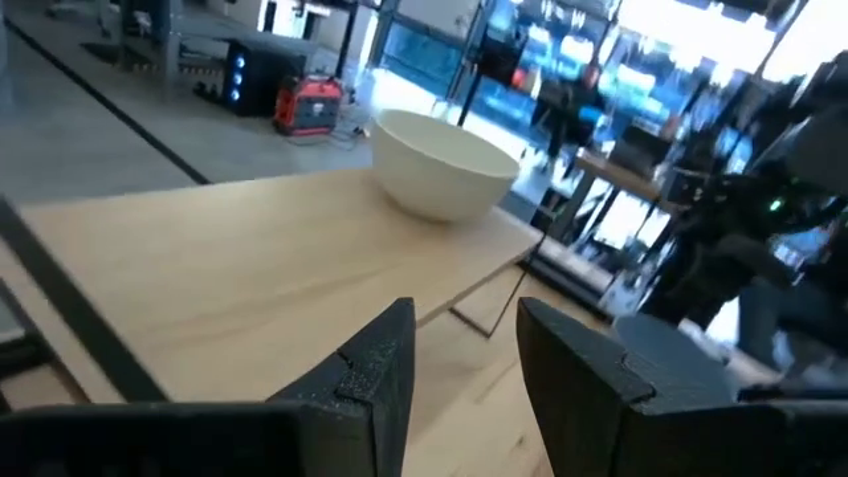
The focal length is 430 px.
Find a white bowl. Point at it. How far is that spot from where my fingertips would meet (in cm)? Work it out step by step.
Where the fingertips would meet: at (467, 317), depth ≈ 11.0 cm
White bowl: at (445, 174), depth ≈ 36.3 cm
Ahead = object depth - fingertip depth = 36.3 - 11.0 = 25.3 cm
Right of the fingertips ≈ 0.5 cm
Down from the fingertips ≈ -7.7 cm
Straight-line distance = √(ahead² + right² + down²) = √(25.3² + 0.5² + (-7.7)²) = 26.5 cm
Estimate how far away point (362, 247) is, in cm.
35.0
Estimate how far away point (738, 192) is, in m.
0.42
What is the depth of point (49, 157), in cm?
209.8
